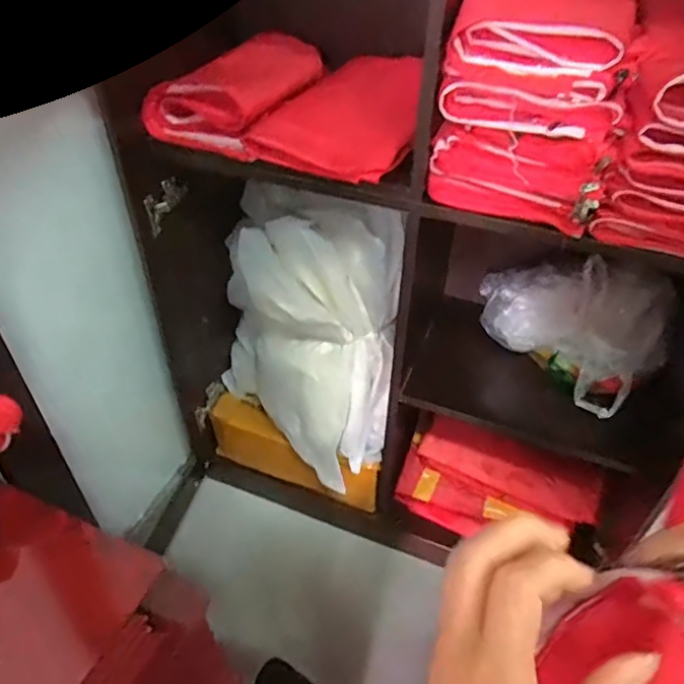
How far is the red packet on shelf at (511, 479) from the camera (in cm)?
111.7
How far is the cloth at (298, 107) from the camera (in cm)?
80.4
